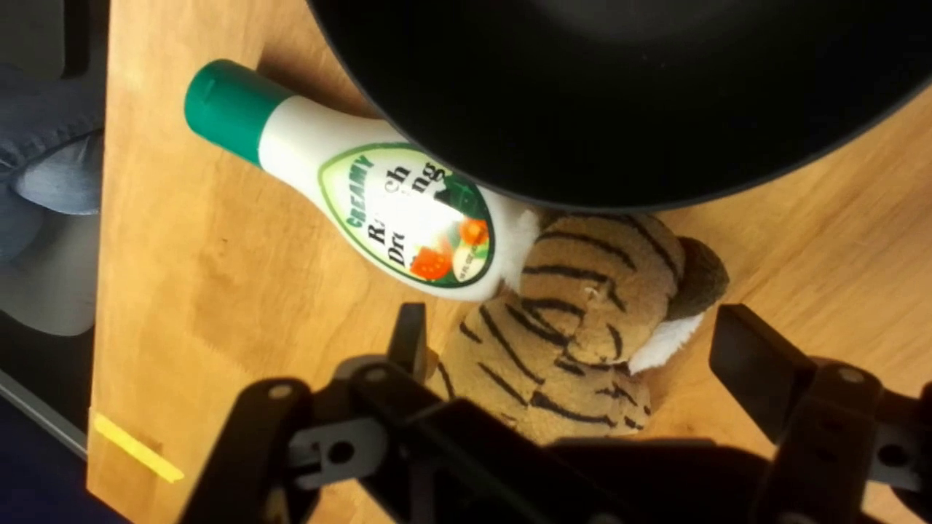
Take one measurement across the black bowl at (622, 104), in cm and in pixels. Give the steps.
True size ≈ 12.5 cm
Opposite edges: (375, 105), (897, 105)
Size in the image = 897 - 375 = 522 px
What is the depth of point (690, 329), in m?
0.173
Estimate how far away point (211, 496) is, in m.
0.081
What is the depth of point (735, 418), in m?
0.229
